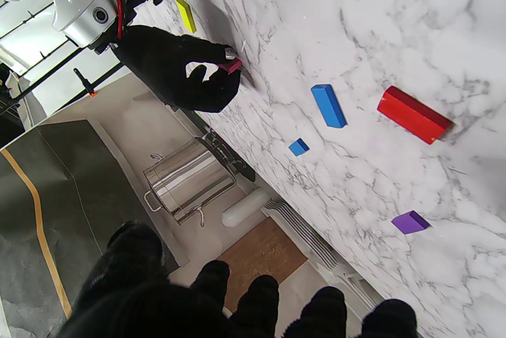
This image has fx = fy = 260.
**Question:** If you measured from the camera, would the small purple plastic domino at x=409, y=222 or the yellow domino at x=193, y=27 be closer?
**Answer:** the small purple plastic domino

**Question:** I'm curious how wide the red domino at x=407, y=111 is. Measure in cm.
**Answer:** 1.9 centimetres

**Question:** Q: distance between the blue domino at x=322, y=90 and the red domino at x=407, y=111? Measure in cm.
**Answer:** 7.7 centimetres

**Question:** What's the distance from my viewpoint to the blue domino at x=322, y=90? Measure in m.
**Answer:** 0.223 metres

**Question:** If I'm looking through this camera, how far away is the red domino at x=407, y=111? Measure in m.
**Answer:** 0.164 metres

